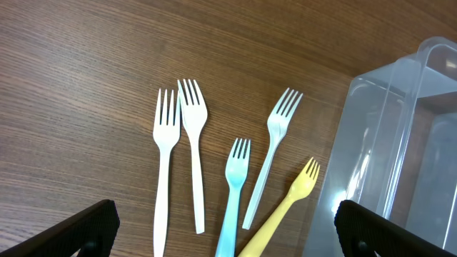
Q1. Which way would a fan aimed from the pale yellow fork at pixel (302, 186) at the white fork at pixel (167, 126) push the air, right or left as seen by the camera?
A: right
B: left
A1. B

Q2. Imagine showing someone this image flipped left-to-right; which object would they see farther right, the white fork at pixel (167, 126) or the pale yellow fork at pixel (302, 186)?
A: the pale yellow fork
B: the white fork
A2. B

